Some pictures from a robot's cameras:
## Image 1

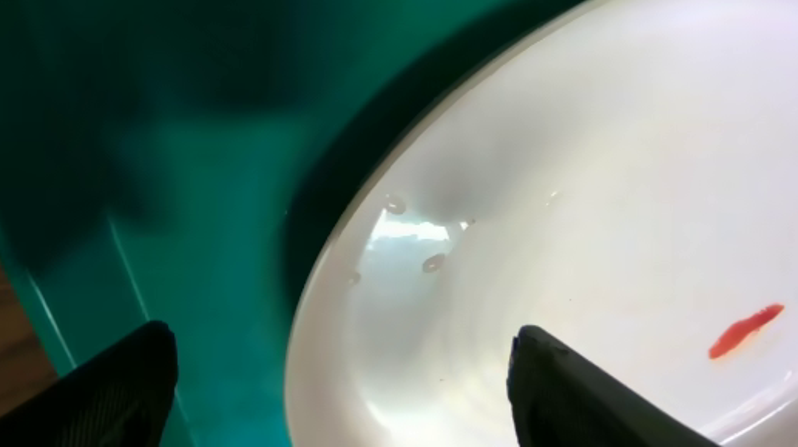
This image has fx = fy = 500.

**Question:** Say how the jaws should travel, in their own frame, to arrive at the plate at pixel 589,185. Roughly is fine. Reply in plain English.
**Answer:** Roughly 6 cm to the right, 2 cm up and 3 cm forward.

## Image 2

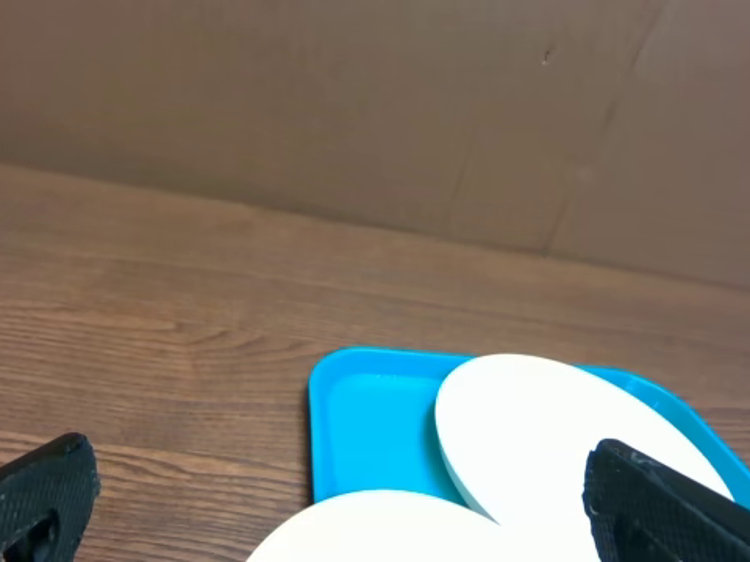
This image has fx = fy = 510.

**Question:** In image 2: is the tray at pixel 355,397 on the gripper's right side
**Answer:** yes

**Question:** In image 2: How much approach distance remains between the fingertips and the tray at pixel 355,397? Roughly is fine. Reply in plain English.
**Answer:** 21 cm.

